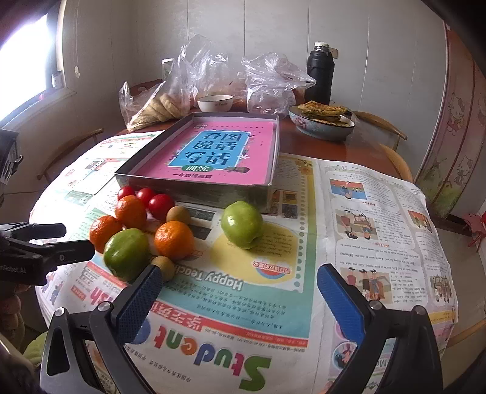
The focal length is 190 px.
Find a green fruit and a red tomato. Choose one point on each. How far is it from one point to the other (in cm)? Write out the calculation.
Green fruit: pixel (242, 222), depth ~ 16.5 cm
Red tomato: pixel (161, 203), depth ~ 19.8 cm
Gap across the image ~ 9.4 cm
Depth gap = 19.8 - 16.5 = 3.3 cm
Straight-line distance = sqrt(gap across the image**2 + depth gap**2) = sqrt(9.4**2 + 3.3**2) = 10.0 cm
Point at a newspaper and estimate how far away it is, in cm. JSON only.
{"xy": [240, 320], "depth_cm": 13.2}
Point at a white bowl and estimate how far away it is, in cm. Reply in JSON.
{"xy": [220, 103], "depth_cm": 47.6}
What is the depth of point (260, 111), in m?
0.491
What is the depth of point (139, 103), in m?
0.446
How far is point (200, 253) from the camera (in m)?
0.182
